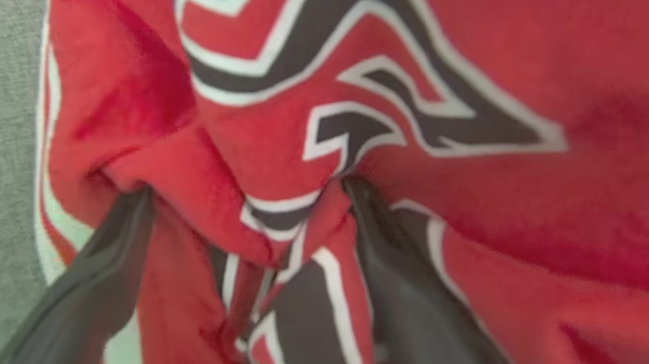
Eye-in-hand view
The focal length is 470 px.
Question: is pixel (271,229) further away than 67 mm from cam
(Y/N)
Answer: Y

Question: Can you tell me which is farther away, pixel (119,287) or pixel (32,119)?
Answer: My answer is pixel (32,119).

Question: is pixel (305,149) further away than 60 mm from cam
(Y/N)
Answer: Y

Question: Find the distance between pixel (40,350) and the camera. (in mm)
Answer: Around 61 mm.

